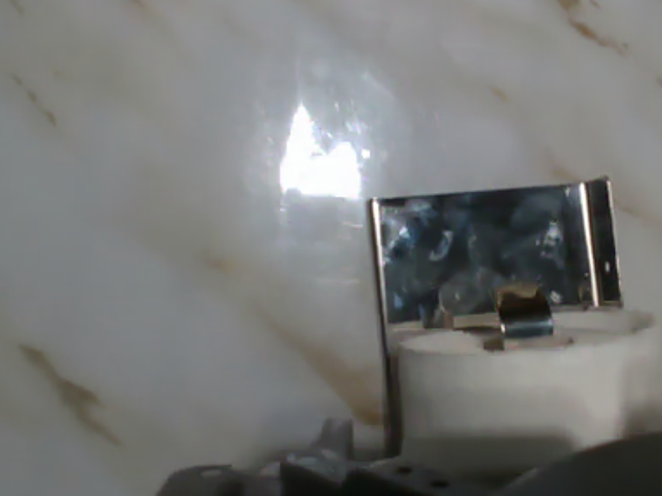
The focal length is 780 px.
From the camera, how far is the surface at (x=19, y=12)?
33.8 centimeters.

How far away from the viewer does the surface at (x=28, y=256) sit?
33.3 centimeters.

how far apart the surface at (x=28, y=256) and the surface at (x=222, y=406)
10.1 centimeters.

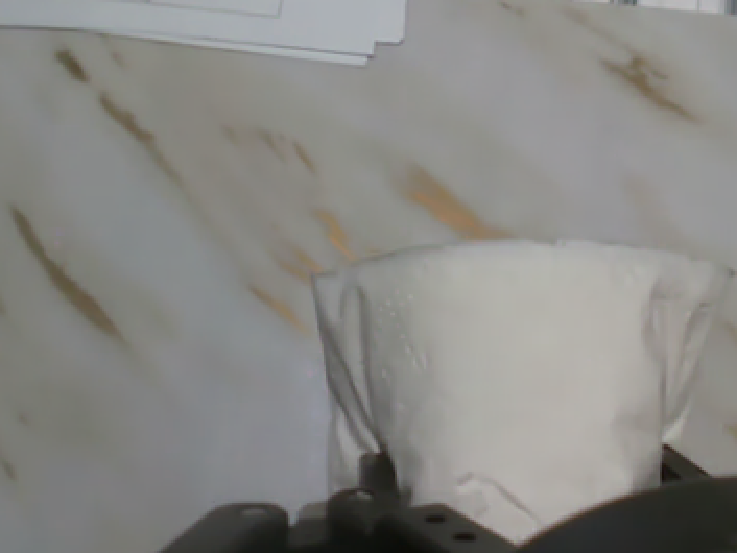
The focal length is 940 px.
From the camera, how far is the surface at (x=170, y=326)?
36.1 centimeters.

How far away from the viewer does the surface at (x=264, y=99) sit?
38.7 centimeters.

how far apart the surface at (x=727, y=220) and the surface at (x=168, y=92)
22.9 centimeters.

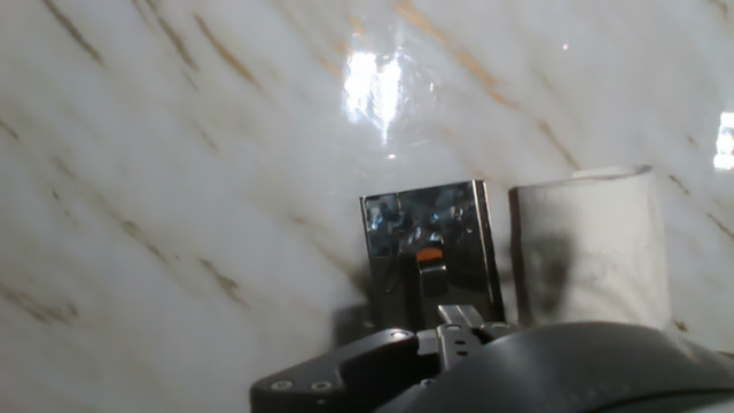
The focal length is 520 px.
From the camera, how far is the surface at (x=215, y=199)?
42.6 centimeters.

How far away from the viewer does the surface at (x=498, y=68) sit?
41.4 centimeters.

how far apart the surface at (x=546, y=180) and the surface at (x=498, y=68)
9.8 centimeters.

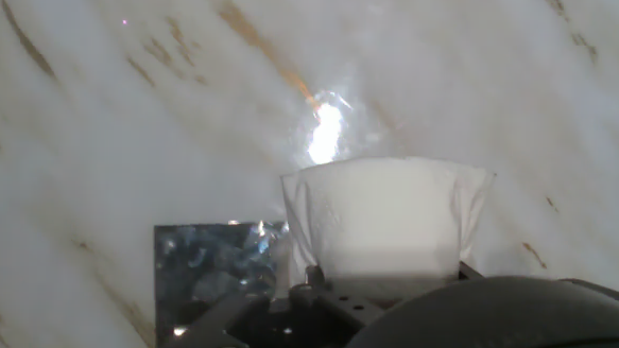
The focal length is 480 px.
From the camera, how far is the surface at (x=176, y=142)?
33.6 centimeters.

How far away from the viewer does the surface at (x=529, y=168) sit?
33.0 centimeters.

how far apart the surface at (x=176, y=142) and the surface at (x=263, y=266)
10.6 centimeters.

